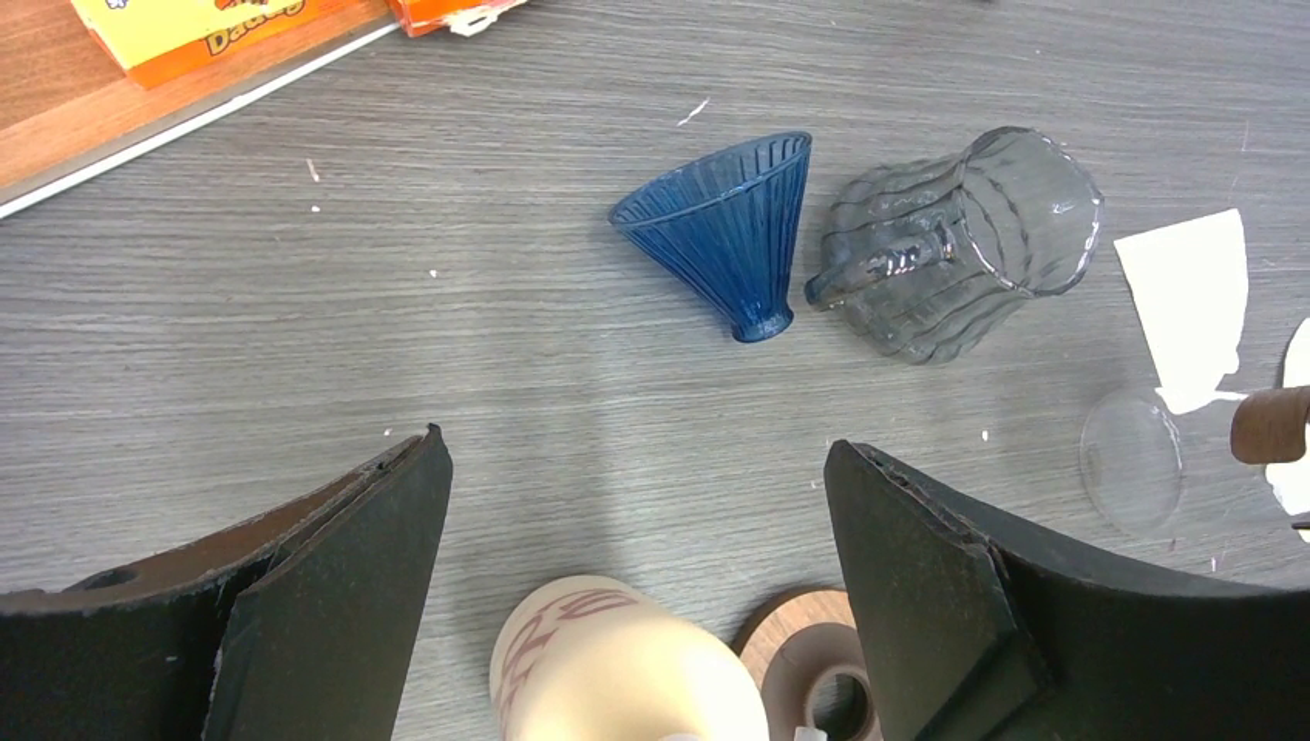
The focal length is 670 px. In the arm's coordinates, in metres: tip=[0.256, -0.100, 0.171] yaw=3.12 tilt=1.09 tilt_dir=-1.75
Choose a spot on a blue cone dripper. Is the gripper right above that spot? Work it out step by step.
Blue cone dripper: at (711, 216)
Where the gripper would land: (541, 479)
Offset right in the picture ≈ 0.056 m
Offset up in the picture ≈ 0.104 m
Picture right, in the arm's axes = (cos(yaw), sin(yaw)) = (cos(3.12), sin(3.12)) = (-1.000, 0.022)
Picture up, in the arm's axes = (-sin(yaw), cos(yaw)) = (-0.022, -1.000)
Move = offset right × picture right + offset up × picture up = 0.056 × (-1.000, 0.022) + 0.104 × (-0.022, -1.000) = (-0.058, -0.103) m
Goal = tip + move = (0.256, -0.100) + (-0.058, -0.103) = (0.198, -0.203) m
Length of the move = √((-0.058)² + (-0.103)²) = 0.118 m
Lined up (within 0.02 m)? 0.118 ≥ 0.02, so no
